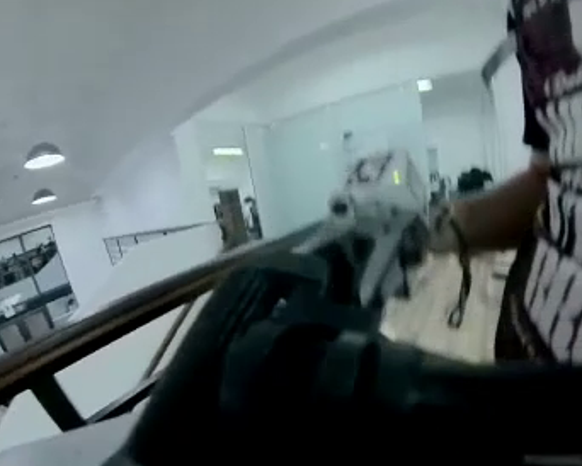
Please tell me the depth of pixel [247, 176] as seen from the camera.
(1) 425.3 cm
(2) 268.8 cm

(1)

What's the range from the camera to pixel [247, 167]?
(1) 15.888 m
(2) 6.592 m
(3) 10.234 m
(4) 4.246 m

(4)

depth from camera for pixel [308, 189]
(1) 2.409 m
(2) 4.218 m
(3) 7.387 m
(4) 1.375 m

(2)

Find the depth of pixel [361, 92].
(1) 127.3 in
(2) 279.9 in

(1)

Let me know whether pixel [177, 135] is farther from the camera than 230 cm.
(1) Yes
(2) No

(1)

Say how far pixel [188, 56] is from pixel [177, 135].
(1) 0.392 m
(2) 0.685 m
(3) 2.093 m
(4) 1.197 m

(4)

